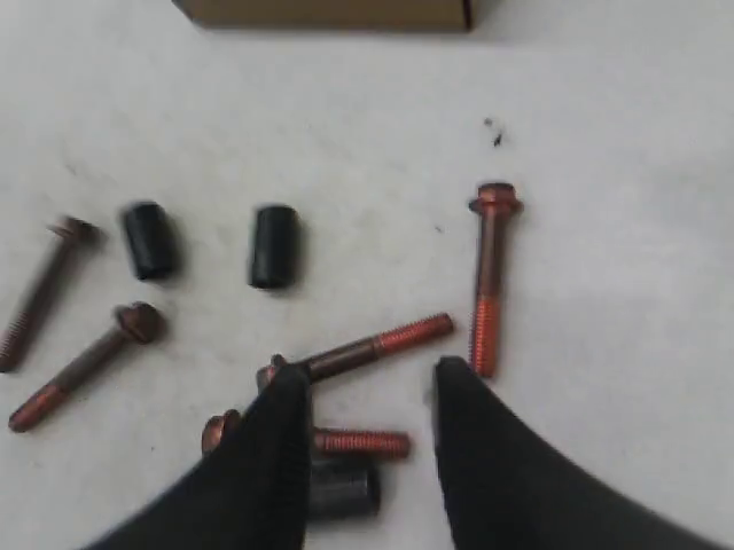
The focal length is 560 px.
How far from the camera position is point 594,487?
0.256ft

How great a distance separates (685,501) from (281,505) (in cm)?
14.6

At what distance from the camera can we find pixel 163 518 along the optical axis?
72 mm

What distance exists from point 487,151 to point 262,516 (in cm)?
19.9

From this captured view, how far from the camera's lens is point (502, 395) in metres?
0.210

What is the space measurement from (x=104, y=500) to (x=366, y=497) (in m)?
0.120

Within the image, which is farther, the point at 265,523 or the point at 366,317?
the point at 366,317

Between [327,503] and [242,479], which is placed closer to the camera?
[242,479]

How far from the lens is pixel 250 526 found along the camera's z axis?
76mm

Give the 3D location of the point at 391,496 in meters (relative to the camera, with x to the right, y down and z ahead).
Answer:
(0.008, 0.091, 0.208)

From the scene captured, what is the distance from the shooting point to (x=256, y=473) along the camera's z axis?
3.30 inches

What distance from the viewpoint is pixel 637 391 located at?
19.6cm

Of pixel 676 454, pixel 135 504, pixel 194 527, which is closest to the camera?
pixel 194 527

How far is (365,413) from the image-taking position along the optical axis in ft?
0.738

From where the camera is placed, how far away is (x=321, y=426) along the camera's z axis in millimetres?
229

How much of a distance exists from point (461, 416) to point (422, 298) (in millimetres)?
129

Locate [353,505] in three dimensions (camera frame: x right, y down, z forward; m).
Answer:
(-0.006, 0.092, 0.203)

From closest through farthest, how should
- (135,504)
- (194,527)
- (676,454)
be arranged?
1. (194,527)
2. (676,454)
3. (135,504)

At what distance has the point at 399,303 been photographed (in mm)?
234

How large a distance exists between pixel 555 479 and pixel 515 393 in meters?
0.134

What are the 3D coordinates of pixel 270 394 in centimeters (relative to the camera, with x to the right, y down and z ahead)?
(-1.9, 2.7, 10.7)

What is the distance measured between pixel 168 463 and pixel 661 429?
0.630 feet

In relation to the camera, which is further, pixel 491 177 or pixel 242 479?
pixel 491 177
